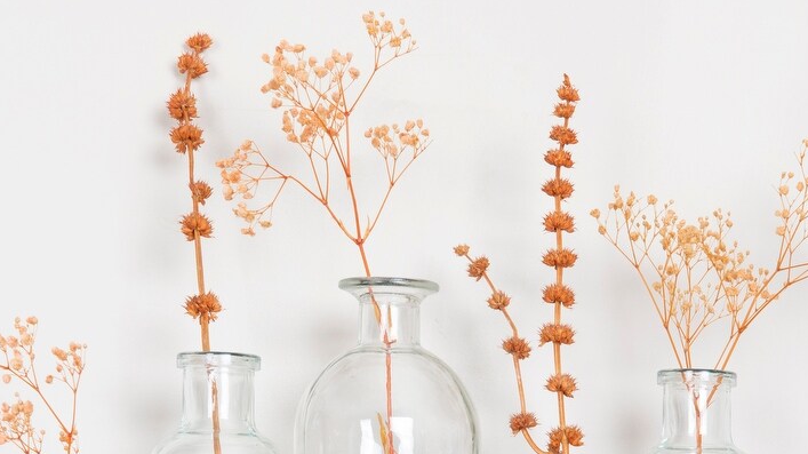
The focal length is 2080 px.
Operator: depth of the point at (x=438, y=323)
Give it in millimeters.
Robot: Close to 1067 millimeters.
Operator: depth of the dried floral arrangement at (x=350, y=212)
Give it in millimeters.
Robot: Close to 1068 millimeters.
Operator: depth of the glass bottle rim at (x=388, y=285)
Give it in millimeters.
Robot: Close to 983 millimeters.
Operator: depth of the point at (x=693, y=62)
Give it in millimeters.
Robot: Close to 1093 millimeters.
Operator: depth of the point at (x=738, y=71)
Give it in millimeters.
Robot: Close to 1095 millimeters.
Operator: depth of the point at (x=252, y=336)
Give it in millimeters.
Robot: Close to 1058 millimeters.
